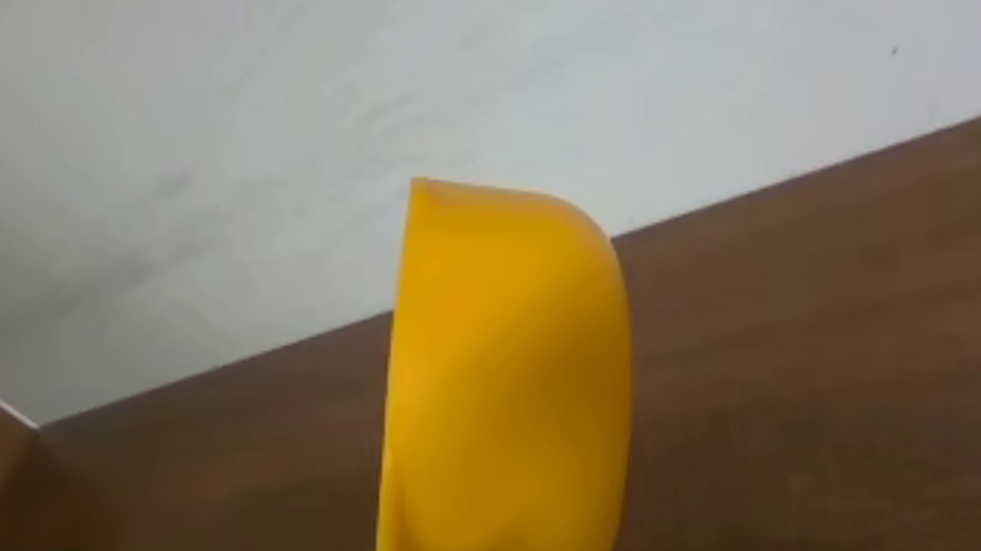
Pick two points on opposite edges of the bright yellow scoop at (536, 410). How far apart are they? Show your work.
Real span: about 2.9 cm
Edge pixels: (390, 399), (629, 417)
Span in pixels = sqrt((629 - 390)^2 + (417 - 399)^2) = 240 px
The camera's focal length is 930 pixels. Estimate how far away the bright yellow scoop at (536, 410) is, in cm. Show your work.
Depth = focal length * real span / span in pixels = 930 * 2.9 / 240 = 11.2 cm
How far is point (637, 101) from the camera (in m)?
0.50
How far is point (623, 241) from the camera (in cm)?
56.8
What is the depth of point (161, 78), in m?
0.60
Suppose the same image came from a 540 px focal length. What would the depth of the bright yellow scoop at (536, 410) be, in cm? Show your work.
Depth = focal length * real span / span in pixels = 540 * 2.9 / 240 = 6.5 cm
